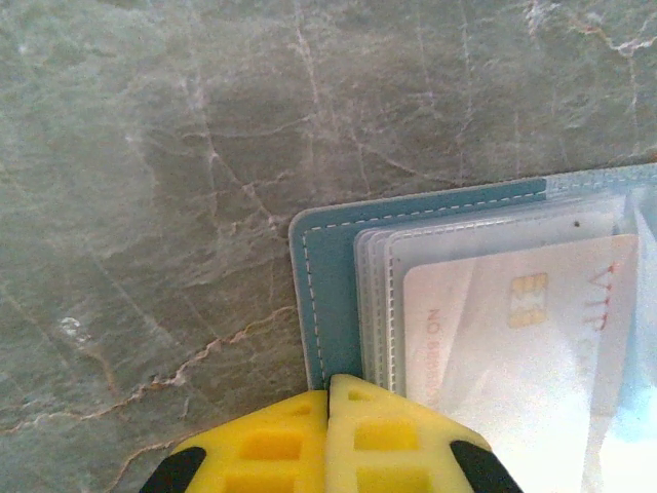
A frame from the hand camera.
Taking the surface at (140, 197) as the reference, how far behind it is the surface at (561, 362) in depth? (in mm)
roughly 25 mm
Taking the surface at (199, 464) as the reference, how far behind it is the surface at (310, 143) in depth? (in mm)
roughly 21 mm
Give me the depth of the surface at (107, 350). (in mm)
roughly 81 mm
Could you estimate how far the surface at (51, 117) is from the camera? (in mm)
roughly 70 mm
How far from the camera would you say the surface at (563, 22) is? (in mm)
roughly 87 mm
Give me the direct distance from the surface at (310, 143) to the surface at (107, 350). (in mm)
roughly 59 mm
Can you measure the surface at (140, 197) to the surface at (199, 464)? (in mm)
roughly 48 mm
